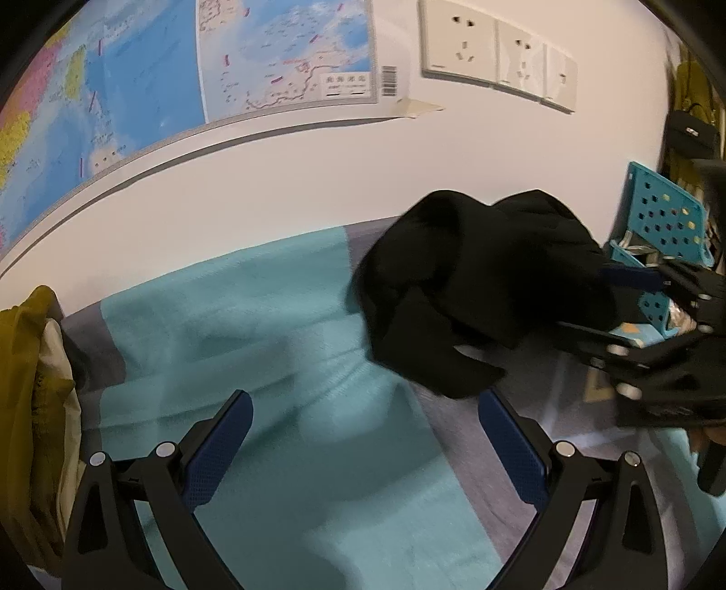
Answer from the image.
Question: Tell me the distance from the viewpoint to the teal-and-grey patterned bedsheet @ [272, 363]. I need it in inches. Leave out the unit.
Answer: 7.4

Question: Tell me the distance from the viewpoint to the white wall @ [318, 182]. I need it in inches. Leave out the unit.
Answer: 8.5

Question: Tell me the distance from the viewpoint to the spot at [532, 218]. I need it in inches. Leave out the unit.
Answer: 8.5

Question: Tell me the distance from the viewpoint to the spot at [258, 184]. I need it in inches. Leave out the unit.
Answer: 7.8

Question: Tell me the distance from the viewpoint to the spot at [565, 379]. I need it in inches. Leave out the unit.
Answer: 6.6

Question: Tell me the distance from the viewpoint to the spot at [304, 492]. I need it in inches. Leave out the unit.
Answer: 5.1

